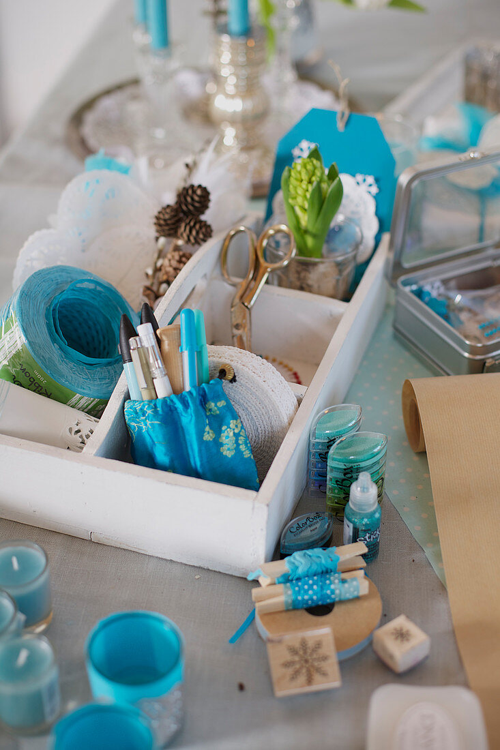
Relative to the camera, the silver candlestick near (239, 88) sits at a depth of 44 inches.
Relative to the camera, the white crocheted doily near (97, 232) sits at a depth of 36 inches.
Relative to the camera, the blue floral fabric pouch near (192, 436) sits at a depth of 30 inches.
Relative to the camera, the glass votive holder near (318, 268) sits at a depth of 36 inches.
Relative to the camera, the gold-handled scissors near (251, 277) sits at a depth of 35 inches.
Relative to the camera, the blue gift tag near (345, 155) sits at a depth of 38 inches.
